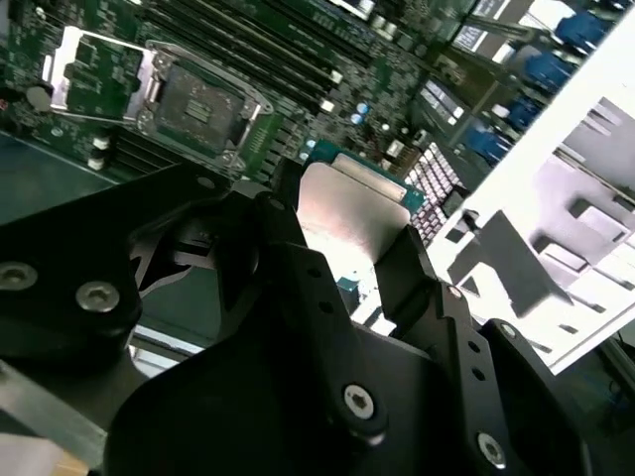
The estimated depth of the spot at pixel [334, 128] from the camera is 0.320 m.
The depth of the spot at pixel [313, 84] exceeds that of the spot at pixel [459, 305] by 0.185 m.
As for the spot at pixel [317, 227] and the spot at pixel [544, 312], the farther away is the spot at pixel [544, 312].
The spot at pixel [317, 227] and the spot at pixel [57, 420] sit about 0.100 m from each other.
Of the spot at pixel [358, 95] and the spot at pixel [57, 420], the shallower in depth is the spot at pixel [57, 420].
